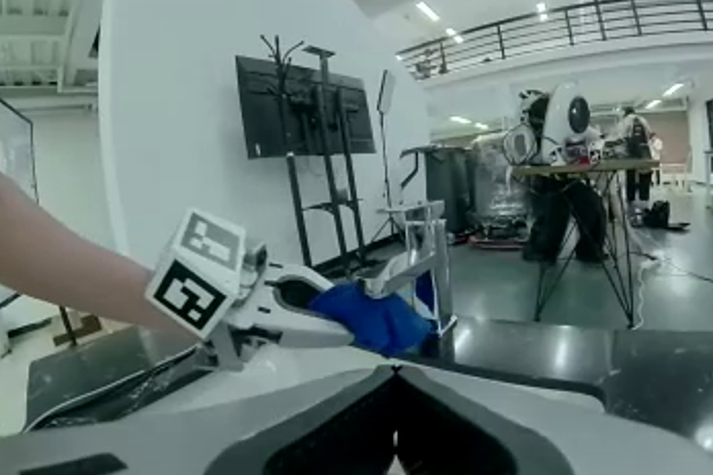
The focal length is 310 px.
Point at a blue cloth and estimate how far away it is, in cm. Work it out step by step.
Location: (382, 326)
Endpoints: (332, 287), (415, 347)
Apparent size = √((415 - 332)² + (347 - 287)²) = 102 px
Real size ≈ 10.3 cm
Depth = focal length · real size / apparent size = 310 · 10.3 / 102 = 31.3 cm
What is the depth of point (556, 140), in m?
1.34
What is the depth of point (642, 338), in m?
0.30
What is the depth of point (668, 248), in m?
1.98
